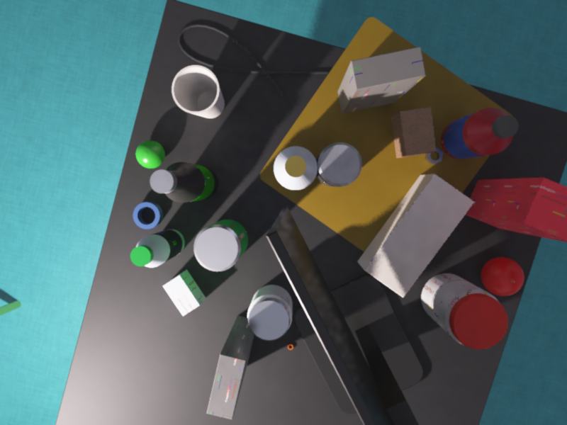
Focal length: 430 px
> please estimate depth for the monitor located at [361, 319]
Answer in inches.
30.1
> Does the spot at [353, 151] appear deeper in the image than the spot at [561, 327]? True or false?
False.
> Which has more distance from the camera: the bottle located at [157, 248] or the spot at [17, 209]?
spot at [17, 209]
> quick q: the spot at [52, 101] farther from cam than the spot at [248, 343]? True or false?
True.
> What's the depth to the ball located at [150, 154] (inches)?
28.3
